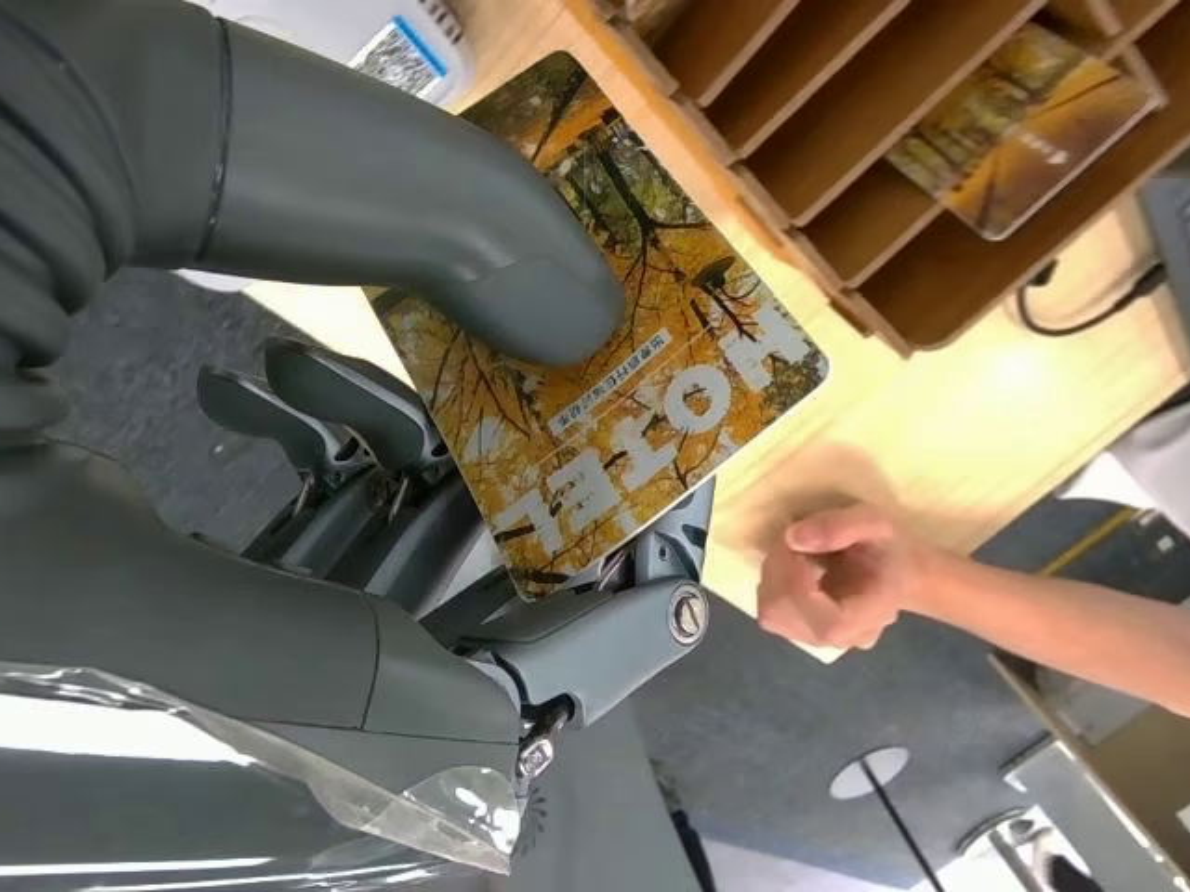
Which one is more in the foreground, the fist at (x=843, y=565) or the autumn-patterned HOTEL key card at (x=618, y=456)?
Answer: That would be the autumn-patterned HOTEL key card.
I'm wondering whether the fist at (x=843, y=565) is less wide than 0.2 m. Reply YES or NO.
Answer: YES.
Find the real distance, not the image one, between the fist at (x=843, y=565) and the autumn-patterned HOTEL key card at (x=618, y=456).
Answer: Straight line: 36.3 cm.
